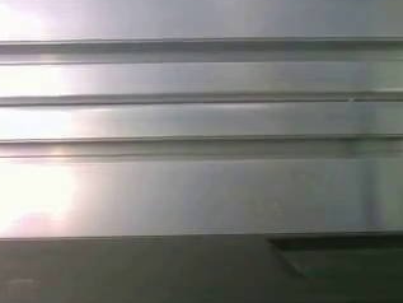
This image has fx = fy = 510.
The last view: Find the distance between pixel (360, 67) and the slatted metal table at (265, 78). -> 4.0 cm
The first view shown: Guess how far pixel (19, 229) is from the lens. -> 22.1 cm
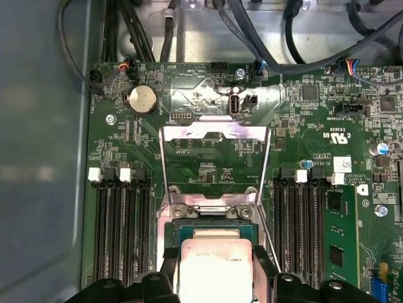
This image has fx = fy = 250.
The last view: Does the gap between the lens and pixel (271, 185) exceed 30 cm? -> Nope
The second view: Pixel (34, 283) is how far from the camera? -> 12.8 cm
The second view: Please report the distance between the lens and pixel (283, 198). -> 17.6 cm
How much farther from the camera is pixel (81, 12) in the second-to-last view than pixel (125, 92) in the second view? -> 3.5 cm
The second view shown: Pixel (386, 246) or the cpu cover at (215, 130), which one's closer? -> The cpu cover at (215, 130)
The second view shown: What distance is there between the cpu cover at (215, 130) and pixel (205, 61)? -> 9.0 cm
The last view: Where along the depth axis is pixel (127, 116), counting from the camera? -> 18.5 cm
